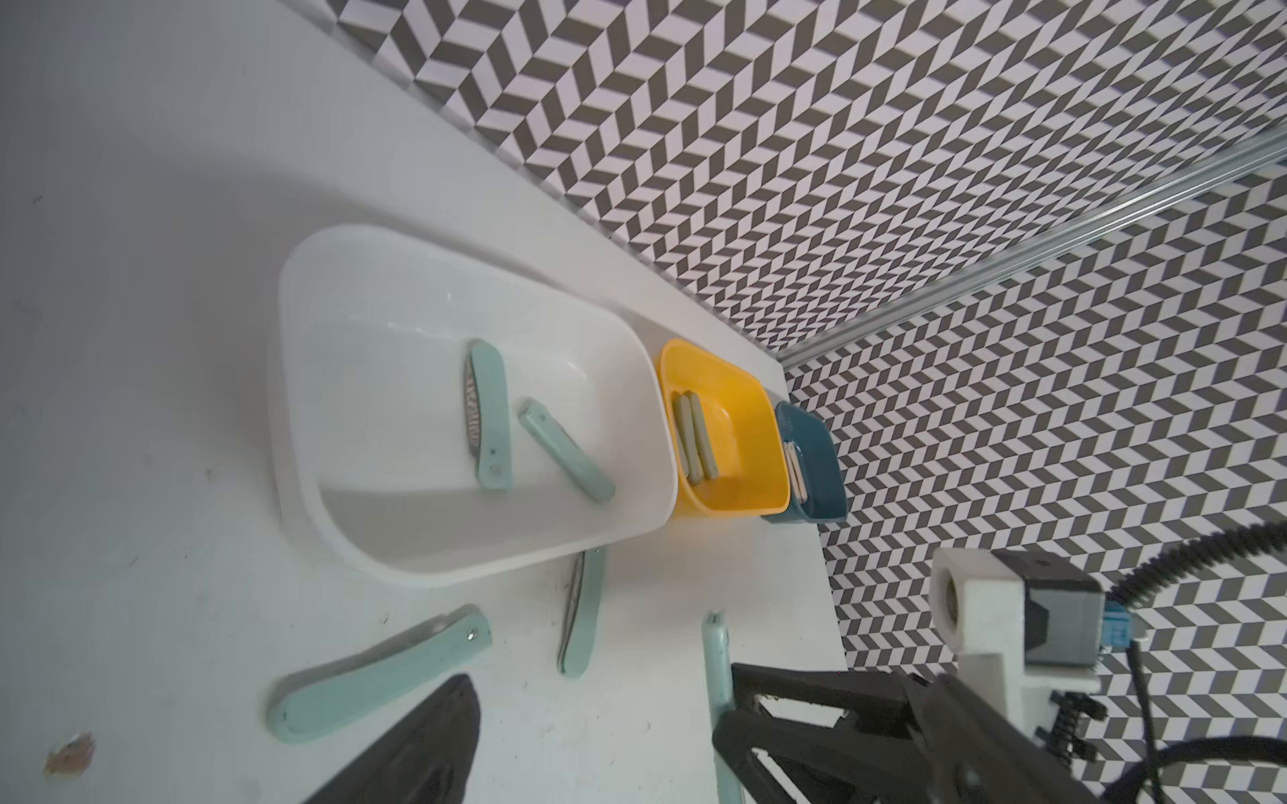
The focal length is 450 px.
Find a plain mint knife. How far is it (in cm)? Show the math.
Location: (569, 449)
Edges: (522, 404), (611, 501)
Size in the image = sqrt((611 - 522)**2 + (501 - 404)**2) = 132 px
Physical size ~ 10.9 cm
Depth = focal length * physical size / size in the image = 450 * 10.9 / 132 = 37.2 cm
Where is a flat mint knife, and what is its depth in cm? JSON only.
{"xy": [379, 685], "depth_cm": 22.9}
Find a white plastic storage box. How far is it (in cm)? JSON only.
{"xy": [289, 388], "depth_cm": 18.9}
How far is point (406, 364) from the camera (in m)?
0.290
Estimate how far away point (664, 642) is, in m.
0.417
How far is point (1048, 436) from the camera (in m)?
0.700
